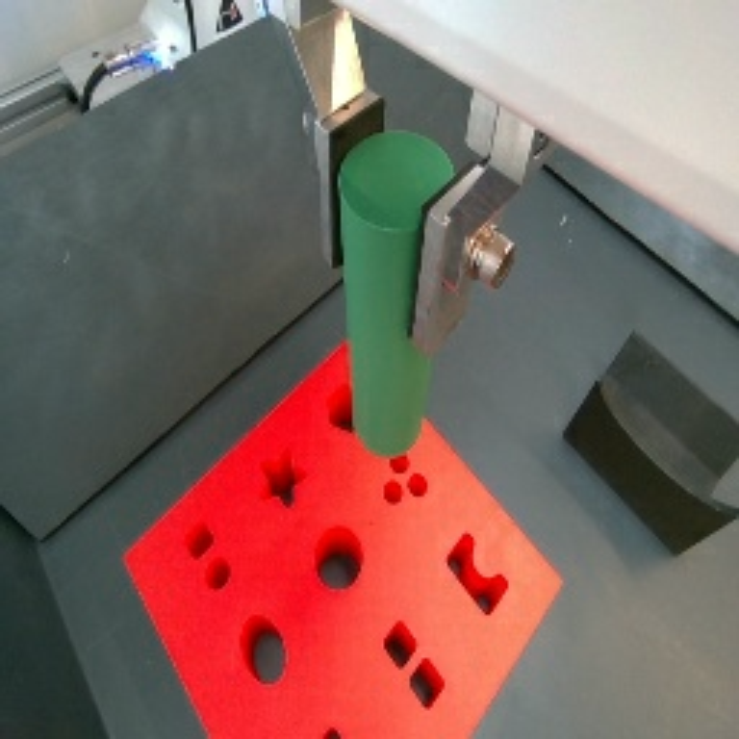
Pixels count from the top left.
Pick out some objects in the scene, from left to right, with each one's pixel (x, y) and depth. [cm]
1. red board with holes: [313, 584], 32.5 cm
2. black curved block: [645, 428], 43.5 cm

